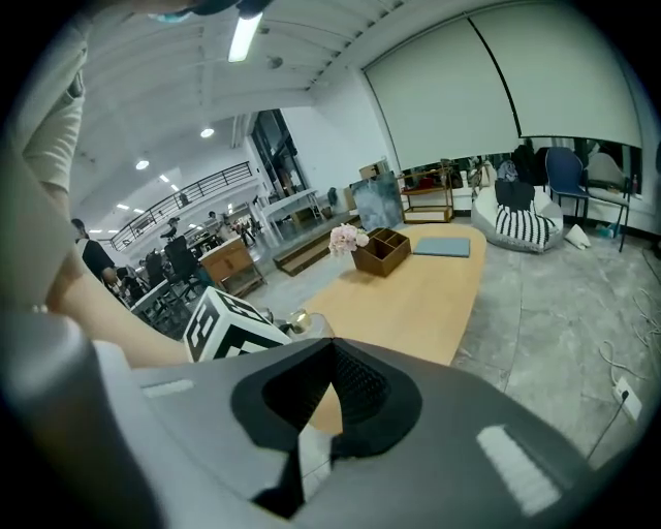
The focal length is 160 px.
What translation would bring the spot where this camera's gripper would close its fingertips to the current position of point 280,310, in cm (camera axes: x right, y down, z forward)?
(-49.6, 39.9, 131.4)

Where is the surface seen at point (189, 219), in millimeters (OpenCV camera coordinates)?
(-6861, -2095, 5781)

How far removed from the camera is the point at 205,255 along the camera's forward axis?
1623mm

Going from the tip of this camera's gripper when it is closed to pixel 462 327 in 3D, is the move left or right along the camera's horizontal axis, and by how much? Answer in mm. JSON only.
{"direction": "right", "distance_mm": 299}

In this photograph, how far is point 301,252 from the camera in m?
2.299

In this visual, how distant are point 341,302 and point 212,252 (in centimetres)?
185.9

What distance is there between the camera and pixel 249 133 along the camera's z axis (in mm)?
5156

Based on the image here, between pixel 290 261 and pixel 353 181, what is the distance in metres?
1.881

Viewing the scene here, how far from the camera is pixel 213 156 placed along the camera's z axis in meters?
5.372

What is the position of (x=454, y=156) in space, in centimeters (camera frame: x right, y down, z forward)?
(150.6, -132.2, 141.4)

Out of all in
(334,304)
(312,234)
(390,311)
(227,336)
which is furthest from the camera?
(312,234)

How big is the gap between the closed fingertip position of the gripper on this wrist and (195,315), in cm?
12.6

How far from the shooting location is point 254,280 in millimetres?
2079

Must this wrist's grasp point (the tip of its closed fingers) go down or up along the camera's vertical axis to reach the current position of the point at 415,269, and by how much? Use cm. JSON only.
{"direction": "up", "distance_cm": 3.2}

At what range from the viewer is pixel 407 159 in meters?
1.905

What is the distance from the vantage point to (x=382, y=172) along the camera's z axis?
208.9cm

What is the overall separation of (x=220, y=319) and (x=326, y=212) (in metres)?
3.319

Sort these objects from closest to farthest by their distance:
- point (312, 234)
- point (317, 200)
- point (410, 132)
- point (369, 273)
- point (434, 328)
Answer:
point (434, 328) → point (369, 273) → point (410, 132) → point (312, 234) → point (317, 200)

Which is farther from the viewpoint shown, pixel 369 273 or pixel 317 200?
pixel 317 200

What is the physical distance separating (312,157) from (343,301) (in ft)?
11.998

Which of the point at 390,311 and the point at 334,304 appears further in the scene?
the point at 334,304

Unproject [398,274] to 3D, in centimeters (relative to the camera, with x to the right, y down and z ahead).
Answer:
(23.0, 3.9, 52.8)

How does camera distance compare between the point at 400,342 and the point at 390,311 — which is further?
the point at 390,311

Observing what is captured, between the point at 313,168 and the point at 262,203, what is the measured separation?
468.9 cm

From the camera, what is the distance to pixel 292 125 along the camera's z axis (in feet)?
9.573

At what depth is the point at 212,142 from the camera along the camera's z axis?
4.943 m

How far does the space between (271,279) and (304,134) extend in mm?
3181
